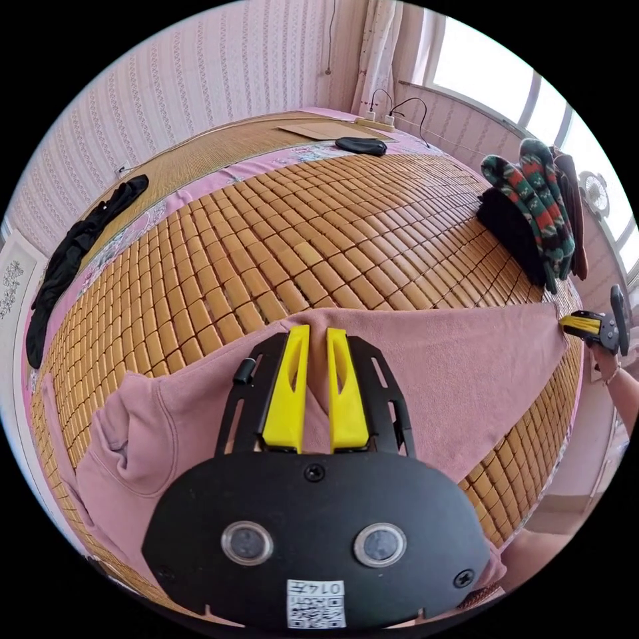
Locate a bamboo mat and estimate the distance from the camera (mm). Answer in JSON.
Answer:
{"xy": [293, 226], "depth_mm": 283}

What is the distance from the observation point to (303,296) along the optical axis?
23.3 centimetres

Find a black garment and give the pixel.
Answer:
[66,259]

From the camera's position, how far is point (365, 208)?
313 mm

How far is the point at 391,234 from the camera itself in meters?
0.287

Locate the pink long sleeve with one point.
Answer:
(426, 373)

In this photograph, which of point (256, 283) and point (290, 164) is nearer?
point (256, 283)

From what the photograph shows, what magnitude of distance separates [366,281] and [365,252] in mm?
55

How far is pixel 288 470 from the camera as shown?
4.7 centimetres

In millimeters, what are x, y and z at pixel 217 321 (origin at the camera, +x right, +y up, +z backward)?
(-132, 6, -213)

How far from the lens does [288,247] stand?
262mm

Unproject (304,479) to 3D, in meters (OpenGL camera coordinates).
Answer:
(-0.006, -0.045, -0.044)

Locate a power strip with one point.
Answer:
[376,120]

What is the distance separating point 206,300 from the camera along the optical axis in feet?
0.738

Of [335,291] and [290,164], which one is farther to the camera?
[290,164]

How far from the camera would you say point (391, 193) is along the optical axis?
35.0 centimetres

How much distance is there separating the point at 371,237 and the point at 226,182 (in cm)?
39.2

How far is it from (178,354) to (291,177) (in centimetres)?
43.0

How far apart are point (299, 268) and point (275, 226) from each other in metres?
0.104

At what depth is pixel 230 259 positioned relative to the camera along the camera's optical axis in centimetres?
25.3
